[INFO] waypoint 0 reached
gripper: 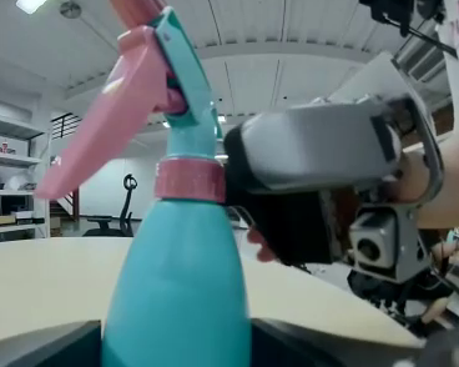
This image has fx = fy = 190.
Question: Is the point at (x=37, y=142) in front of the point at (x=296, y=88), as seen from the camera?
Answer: yes

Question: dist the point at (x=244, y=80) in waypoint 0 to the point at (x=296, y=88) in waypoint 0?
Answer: 0.88 metres

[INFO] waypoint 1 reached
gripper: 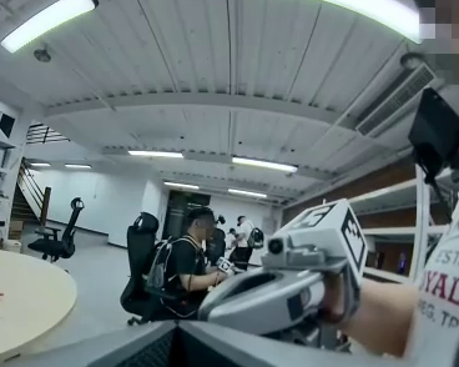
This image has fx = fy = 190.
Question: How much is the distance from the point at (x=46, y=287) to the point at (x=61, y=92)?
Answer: 3.37 metres

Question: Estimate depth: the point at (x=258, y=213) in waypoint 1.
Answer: 5.41 metres

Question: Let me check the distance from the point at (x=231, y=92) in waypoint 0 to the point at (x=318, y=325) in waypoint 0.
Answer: 3.68 metres

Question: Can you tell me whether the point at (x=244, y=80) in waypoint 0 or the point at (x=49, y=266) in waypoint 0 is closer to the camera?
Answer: the point at (x=49, y=266) in waypoint 0

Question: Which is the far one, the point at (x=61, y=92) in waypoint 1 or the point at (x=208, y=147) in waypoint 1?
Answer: the point at (x=208, y=147) in waypoint 1

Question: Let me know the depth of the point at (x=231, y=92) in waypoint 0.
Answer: 3.41 metres

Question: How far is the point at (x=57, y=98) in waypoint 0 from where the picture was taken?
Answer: 2.31 metres

